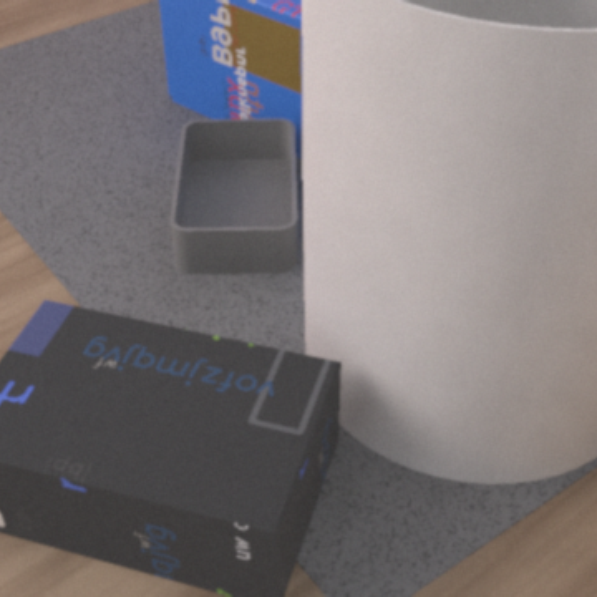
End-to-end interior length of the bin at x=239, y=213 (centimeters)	8
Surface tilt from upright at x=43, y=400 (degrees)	90
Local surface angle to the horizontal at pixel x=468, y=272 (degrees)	90
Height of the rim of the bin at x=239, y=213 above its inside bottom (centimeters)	2
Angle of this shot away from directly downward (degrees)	48
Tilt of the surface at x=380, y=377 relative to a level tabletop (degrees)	89
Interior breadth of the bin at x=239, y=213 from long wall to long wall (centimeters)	4
